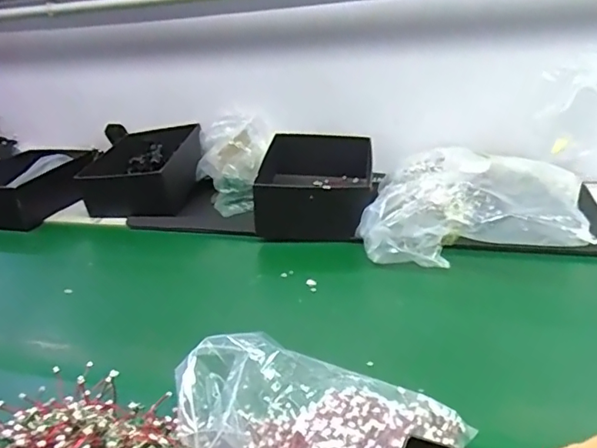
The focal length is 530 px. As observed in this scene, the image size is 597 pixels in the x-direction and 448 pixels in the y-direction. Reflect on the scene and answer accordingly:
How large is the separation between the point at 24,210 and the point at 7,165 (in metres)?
0.165

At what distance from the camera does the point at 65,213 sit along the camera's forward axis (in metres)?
1.073

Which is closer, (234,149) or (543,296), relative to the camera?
(543,296)

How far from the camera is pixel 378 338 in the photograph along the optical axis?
774mm

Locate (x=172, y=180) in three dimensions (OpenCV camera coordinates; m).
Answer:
(-0.243, -0.084, 1.018)

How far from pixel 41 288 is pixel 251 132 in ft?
1.813

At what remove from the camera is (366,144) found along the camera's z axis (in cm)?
107.7

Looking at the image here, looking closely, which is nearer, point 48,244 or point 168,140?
point 48,244

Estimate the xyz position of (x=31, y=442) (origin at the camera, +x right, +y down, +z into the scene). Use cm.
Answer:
(-19.9, 16.3, 38.8)

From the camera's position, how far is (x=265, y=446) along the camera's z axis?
0.448m

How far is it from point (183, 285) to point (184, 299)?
0.030m

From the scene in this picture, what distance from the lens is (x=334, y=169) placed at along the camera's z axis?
42.39 inches

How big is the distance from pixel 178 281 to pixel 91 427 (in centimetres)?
53.2

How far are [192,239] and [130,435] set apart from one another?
1.894 feet

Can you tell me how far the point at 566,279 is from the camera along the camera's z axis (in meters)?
0.774

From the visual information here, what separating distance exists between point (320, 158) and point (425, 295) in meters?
0.397

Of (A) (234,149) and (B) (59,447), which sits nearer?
(B) (59,447)

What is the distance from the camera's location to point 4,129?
1480mm

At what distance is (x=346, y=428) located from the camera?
1.359ft

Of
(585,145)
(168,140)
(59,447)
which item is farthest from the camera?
(168,140)

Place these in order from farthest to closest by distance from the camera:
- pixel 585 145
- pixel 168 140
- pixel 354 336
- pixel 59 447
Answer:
pixel 168 140 > pixel 585 145 > pixel 354 336 > pixel 59 447

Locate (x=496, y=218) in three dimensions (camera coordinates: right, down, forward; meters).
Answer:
(0.255, -0.007, 0.708)

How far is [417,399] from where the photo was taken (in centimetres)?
44.7
